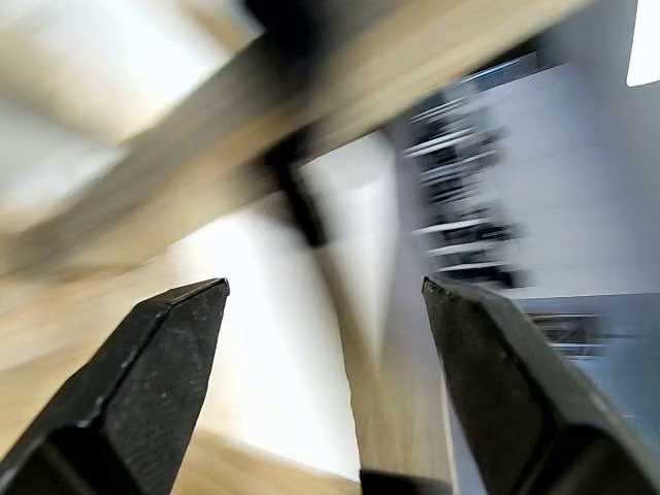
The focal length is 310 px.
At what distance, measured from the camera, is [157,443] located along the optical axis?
0.209ft

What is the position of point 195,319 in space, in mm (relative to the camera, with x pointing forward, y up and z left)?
(81, -13, 33)

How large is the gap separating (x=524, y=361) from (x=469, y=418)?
0.024 m

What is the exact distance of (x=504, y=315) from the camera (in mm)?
67

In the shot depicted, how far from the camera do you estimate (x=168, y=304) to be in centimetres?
7.2

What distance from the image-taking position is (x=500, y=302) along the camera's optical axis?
71 millimetres

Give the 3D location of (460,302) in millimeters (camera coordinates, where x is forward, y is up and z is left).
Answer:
(76, -8, -33)

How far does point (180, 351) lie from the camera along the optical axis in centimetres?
7.2

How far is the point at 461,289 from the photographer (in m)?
0.082

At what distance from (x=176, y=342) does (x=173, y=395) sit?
1.1 centimetres

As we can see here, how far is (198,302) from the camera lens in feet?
0.272

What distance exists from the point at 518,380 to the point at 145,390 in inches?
2.71

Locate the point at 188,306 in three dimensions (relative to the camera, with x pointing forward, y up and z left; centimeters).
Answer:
(7.7, -0.9, 3.3)

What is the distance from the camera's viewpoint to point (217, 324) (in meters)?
0.096

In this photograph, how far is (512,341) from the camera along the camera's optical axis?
6.0 centimetres
